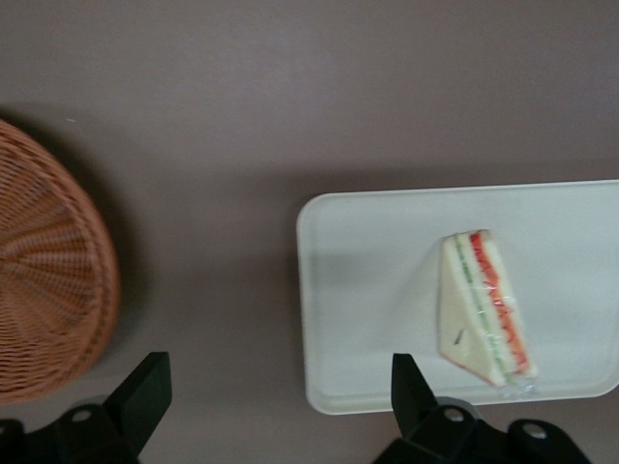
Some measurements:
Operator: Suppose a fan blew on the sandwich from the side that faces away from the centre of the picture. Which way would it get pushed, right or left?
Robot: left
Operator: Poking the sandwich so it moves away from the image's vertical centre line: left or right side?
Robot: left
